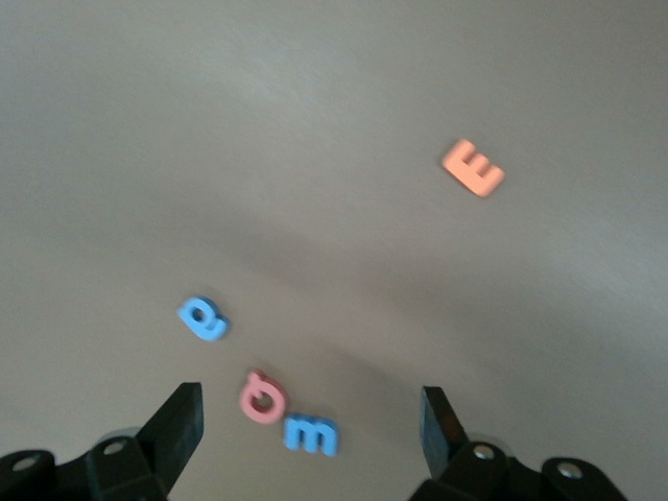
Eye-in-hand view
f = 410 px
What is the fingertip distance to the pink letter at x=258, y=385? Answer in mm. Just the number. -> 138
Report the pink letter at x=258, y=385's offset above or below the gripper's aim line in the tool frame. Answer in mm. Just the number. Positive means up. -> -43
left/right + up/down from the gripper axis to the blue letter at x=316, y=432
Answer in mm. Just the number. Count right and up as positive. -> -5, -76
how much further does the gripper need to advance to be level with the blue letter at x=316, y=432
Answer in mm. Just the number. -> 118
